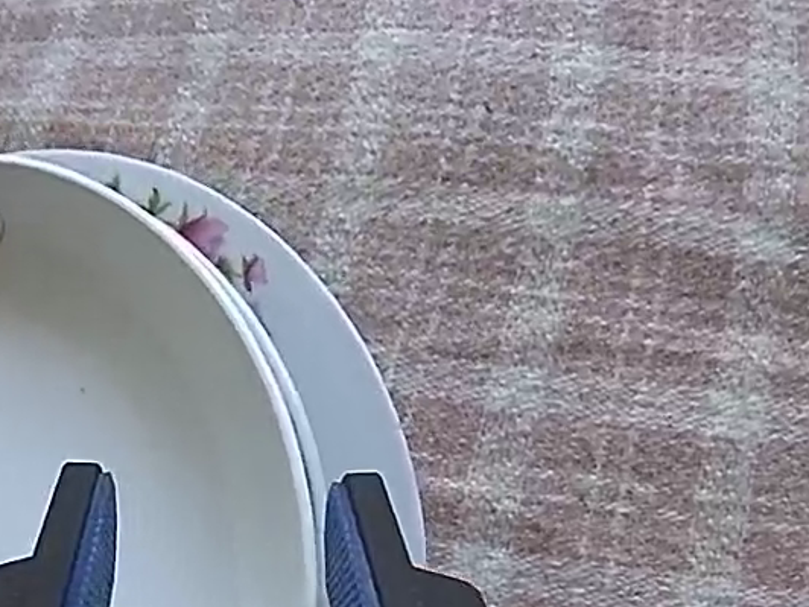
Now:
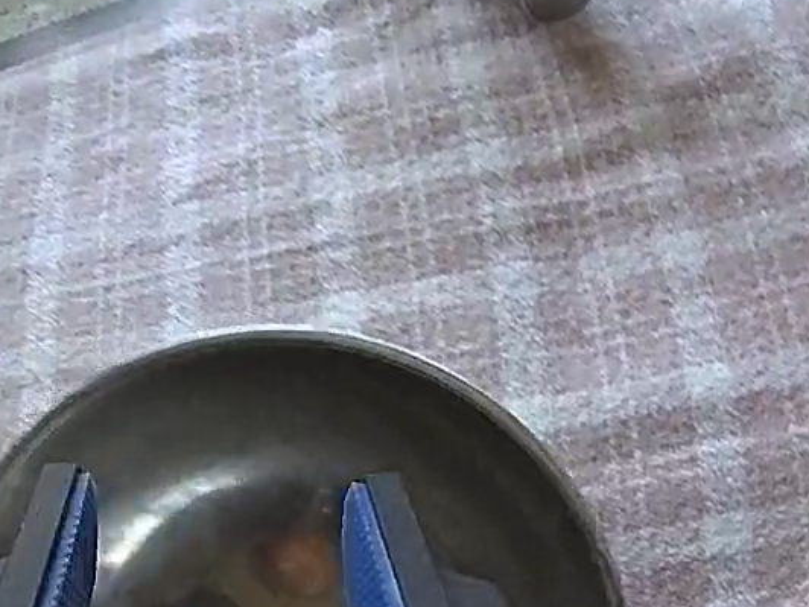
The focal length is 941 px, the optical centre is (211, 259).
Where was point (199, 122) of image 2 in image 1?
out of view
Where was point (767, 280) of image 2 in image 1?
out of view
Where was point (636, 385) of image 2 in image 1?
out of view
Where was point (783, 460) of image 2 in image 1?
out of view
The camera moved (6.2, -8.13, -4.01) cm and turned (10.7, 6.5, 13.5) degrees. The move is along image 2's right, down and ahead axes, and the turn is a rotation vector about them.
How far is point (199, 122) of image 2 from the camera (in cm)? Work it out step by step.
In image 1: out of view, so can't triangulate
Depth: about 31.5 cm
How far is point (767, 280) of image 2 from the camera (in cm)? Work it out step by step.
In image 1: out of view, so can't triangulate
Depth: about 22.0 cm
